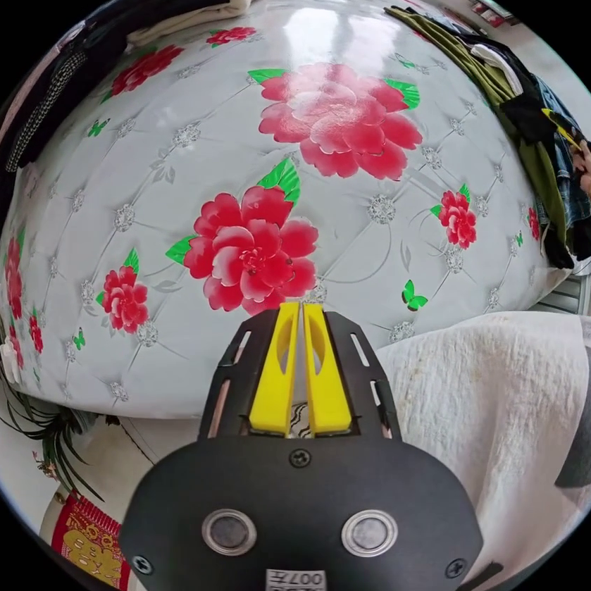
The estimated depth of the point at (x=179, y=155) from the camera is 15.9 centimeters.
Comparing the point at (x=377, y=265) and the point at (x=369, y=407), the smaller distance from the camera belongs to the point at (x=369, y=407).
Of the point at (x=193, y=175) and the point at (x=419, y=304), the camera is farther from the point at (x=419, y=304).
The point at (x=206, y=355) appears at a camera distance of 18.8 centimeters.
The camera is separated from the point at (x=168, y=415) by 19.2 centimeters.
